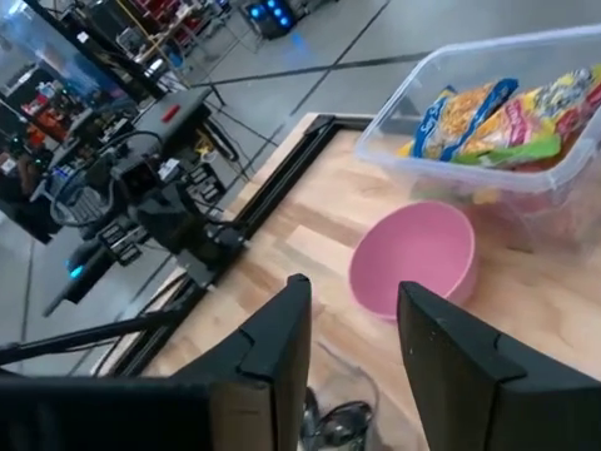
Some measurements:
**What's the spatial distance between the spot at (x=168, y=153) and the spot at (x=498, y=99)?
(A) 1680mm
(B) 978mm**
(B) 978mm

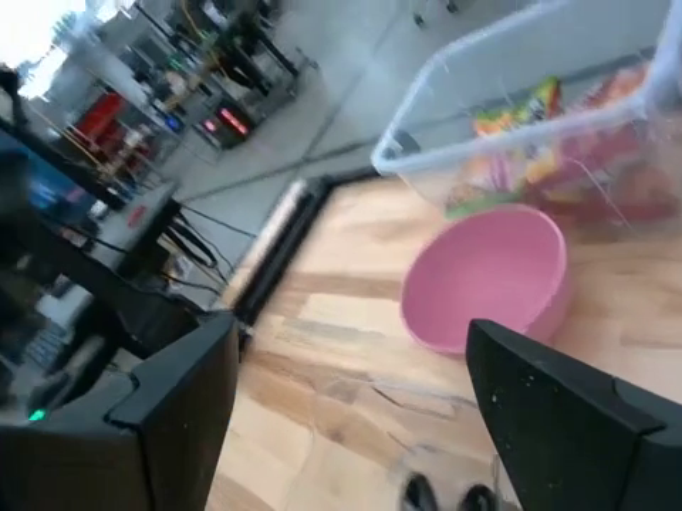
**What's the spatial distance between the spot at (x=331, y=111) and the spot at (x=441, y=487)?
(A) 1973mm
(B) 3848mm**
(B) 3848mm

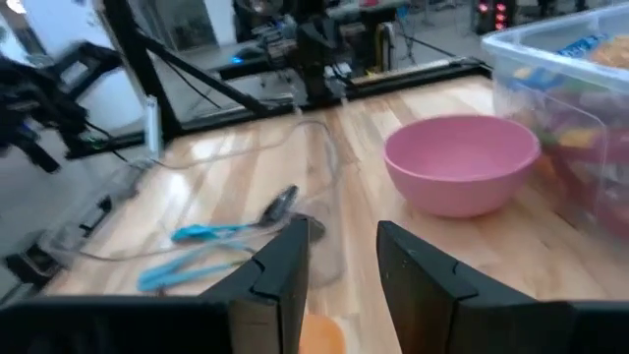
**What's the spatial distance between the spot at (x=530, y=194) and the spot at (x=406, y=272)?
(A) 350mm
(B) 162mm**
(A) 350mm

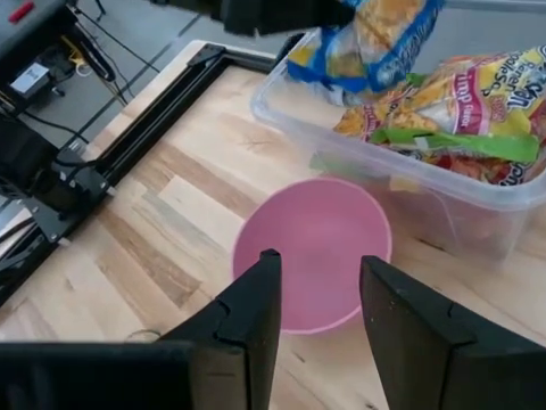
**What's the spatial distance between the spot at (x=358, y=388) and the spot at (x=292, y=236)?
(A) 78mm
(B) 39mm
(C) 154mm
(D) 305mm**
(C) 154mm

